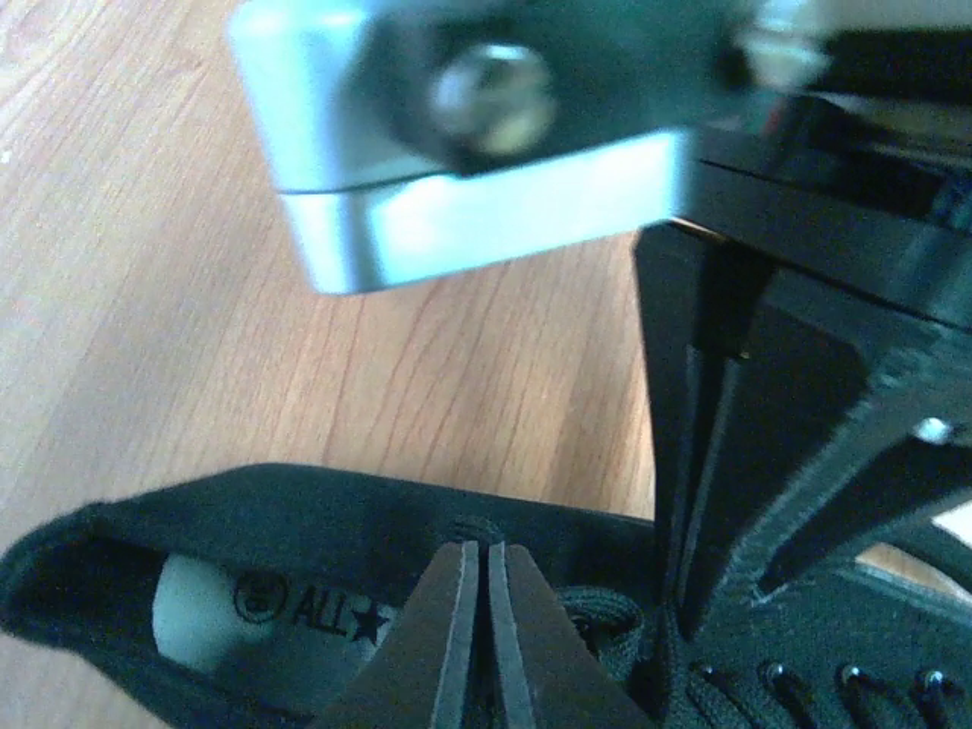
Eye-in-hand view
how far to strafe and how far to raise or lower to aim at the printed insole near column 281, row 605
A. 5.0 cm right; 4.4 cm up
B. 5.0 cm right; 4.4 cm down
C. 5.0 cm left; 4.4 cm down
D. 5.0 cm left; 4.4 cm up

C

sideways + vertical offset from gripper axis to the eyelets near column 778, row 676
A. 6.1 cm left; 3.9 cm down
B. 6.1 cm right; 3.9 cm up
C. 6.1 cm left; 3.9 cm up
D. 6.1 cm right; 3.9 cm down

D

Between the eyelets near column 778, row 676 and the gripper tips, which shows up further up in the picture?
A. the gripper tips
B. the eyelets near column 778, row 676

A

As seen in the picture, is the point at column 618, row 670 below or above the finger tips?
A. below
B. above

A

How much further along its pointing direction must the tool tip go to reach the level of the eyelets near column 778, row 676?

1.3 cm.

